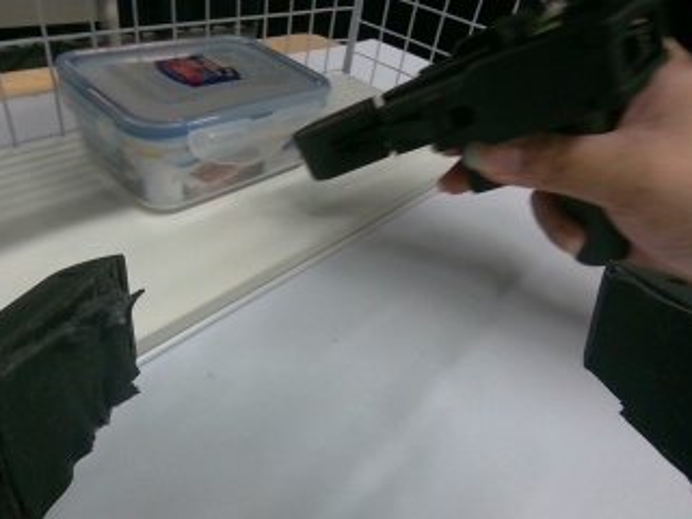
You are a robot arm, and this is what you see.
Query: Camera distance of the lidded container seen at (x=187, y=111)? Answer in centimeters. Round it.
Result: Roughly 20 cm
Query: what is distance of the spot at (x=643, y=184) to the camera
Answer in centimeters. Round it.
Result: Roughly 17 cm
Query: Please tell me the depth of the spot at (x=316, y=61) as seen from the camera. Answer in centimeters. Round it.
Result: Roughly 46 cm
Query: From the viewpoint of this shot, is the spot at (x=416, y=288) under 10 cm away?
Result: Nope
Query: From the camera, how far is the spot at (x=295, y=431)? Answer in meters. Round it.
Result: Roughly 0.17 m
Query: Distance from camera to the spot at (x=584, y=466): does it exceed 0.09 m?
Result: Yep
